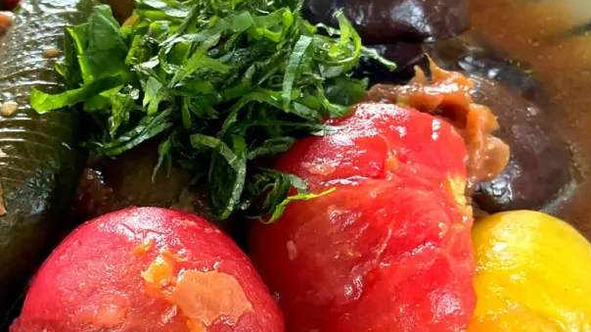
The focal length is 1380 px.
deeper object, the green herb garnish @ (x=213, y=77) vs pixel (x=553, y=51):
pixel (x=553, y=51)
camera-to-pixel (x=571, y=75) distance (inches):
11.0
Euclidean pixel (x=553, y=51)–the green herb garnish @ (x=213, y=77) (inches):
3.5
pixel (x=397, y=187) → pixel (x=571, y=75) length (inches):
3.2
depth to pixel (x=148, y=293) (inches):
8.0
sensor-to-pixel (x=397, y=187) distance (inches):
8.5
